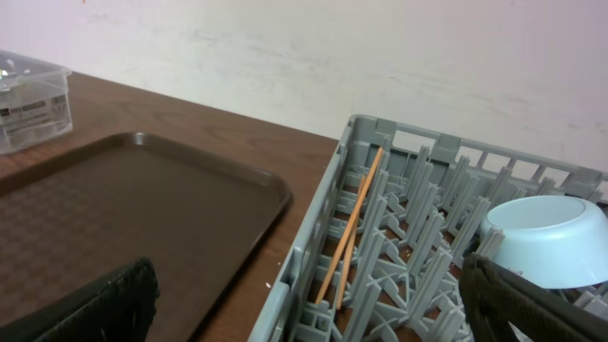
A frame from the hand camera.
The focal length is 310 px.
Give the distance from the end effector fingertips to the grey rack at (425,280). I need it in inches.
8.0 inches
Right or left: which way to slide the gripper toward the bowl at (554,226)?
Right
The bowl: how far in front of the fingers, along the direction the hand points? I need it in inches.
6.1 inches
